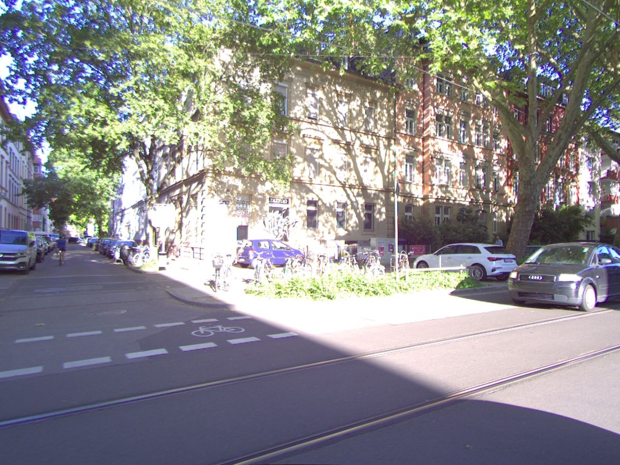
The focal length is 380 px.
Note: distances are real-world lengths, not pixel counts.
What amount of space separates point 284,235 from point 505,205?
23.2 metres

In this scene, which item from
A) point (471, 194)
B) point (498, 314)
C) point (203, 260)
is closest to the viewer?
point (498, 314)

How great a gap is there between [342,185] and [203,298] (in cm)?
1763

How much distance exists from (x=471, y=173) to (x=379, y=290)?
1029 inches

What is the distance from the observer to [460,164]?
33.0 metres

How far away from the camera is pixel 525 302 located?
9.64 meters

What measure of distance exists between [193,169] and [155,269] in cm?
890

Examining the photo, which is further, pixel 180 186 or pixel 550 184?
pixel 550 184

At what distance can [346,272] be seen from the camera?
11775 millimetres

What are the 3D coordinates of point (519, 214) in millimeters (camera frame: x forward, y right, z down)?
(17167, 9198, -738)

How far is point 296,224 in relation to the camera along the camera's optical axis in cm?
2422

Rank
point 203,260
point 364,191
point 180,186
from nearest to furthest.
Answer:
point 203,260 → point 180,186 → point 364,191

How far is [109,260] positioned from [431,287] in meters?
22.2

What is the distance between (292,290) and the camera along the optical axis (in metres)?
10.5

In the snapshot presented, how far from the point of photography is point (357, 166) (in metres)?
27.1

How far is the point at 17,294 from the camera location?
10106 millimetres

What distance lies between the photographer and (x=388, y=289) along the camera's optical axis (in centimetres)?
1060

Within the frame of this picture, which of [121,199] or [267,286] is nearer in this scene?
[267,286]

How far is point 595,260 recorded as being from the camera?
9.41 m

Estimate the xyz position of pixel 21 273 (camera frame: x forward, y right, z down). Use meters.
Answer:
(16.27, -12.67, 1.72)

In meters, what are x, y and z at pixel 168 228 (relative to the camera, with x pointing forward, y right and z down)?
(28.03, -10.54, -0.27)

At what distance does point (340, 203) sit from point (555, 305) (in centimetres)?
1804

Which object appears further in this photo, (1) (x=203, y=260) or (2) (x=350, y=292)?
(1) (x=203, y=260)
